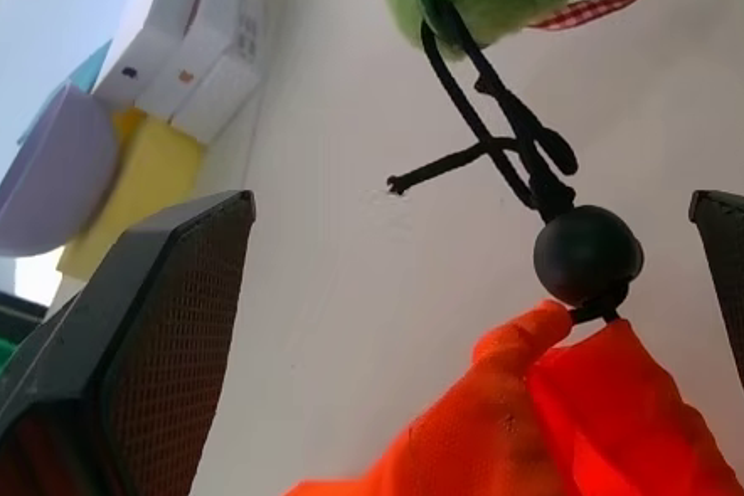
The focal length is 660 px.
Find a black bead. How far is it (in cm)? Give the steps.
Location: (586, 256)
Endpoints: (553, 297), (618, 217)
Apparent size = √((618 - 553)² + (297 - 217)²) = 103 px
Physical size ≈ 1.9 cm
Depth = focal length · physical size / apparent size = 660 · 1.9 / 103 = 12.2 cm
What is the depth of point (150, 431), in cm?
6.6
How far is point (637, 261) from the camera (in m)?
0.119
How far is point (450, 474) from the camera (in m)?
0.107
